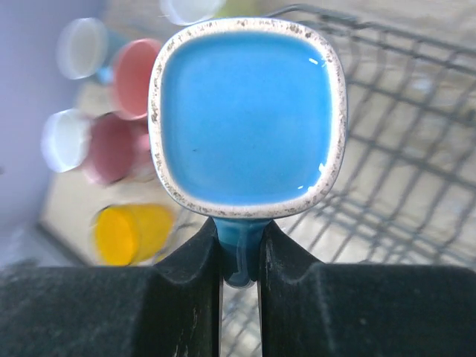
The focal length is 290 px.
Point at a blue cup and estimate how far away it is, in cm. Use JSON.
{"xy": [88, 47], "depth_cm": 42.8}
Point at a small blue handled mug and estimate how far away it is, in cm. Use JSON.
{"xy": [248, 97], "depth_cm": 8.9}
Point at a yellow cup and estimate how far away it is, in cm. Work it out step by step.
Position in the image: (131, 232)
Opposite edges: (93, 236), (169, 233)
Span in pixels = √((169 - 93)² + (236 - 233)²) = 76 px
True span ≈ 10.4 cm
Depth = focal length × true span / span in pixels = 290 × 10.4 / 76 = 39.7 cm
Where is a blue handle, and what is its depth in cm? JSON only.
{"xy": [240, 236], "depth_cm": 10.5}
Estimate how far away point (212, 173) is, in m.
0.092
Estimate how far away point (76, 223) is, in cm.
55.5
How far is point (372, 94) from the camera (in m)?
0.332
